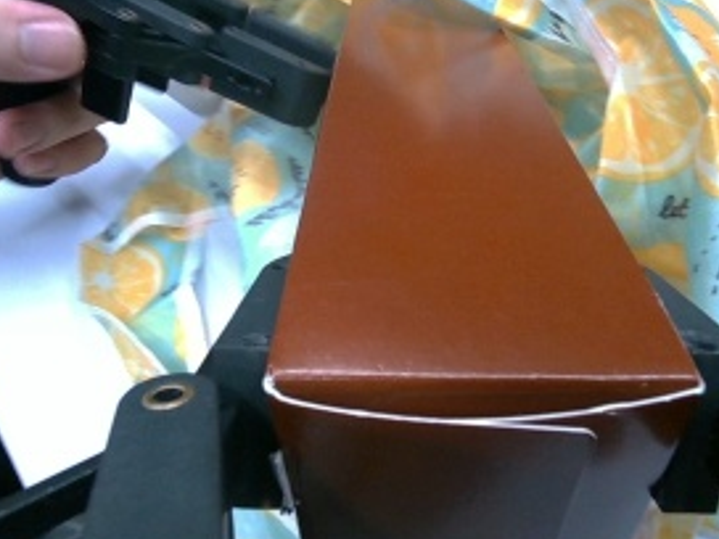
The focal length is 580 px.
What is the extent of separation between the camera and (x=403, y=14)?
0.197 m

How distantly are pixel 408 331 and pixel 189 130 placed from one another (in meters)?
0.293

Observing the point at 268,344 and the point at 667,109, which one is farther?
the point at 667,109

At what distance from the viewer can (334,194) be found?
9.3 cm

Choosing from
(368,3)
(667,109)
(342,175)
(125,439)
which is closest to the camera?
(125,439)

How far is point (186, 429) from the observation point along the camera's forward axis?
63 millimetres

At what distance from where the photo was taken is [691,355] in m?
0.069

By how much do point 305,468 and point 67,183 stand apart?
0.293 m

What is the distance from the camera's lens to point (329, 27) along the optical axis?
0.267 m

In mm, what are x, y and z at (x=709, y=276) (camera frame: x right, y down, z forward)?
(90, 2, 141)

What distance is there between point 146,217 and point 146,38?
9.3 centimetres

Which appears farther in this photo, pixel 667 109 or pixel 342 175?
pixel 667 109

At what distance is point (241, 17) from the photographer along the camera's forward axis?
0.711 ft

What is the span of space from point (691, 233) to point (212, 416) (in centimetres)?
13.3

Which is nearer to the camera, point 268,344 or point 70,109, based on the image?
point 268,344

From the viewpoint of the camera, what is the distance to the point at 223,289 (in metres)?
0.252

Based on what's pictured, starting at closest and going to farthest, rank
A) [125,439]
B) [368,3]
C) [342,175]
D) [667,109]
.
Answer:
[125,439], [342,175], [667,109], [368,3]

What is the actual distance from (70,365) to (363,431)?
20.8cm

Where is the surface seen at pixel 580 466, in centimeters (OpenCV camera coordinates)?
(2.7, 2.4, 6.8)

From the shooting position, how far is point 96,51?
8.15 inches

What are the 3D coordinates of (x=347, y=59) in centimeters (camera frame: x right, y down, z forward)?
(-0.3, -6.0, 16.4)

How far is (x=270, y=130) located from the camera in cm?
25.8
